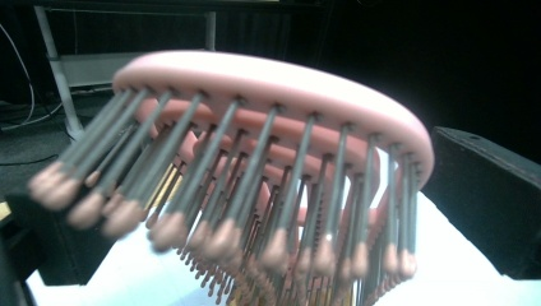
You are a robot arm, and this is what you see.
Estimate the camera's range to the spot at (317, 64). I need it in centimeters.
136.0 cm

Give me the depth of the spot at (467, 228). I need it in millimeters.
78 mm

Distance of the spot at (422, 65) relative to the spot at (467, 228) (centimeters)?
114.2 cm

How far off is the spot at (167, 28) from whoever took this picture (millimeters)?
1585 mm

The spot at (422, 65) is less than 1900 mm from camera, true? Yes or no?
Yes

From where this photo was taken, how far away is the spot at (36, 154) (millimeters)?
1249 mm

